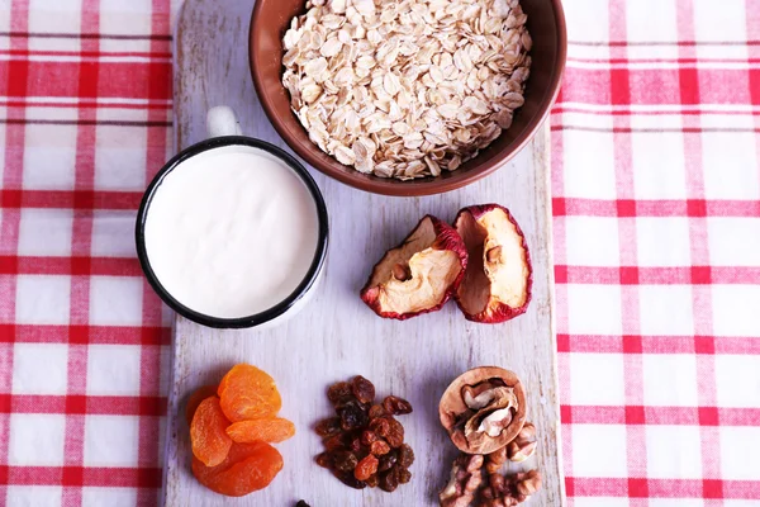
Longest side of the dried apple slice at (493, 265) — how long (cm)?

approx. 5.2 cm

Quick one: is the black mug rim at (269, 311) under 4 cm wide? Return a boolean.

false

How wide must the gripper open to fit around the pile of raisin at (365, 437) (cm)?

approx. 4.7 cm

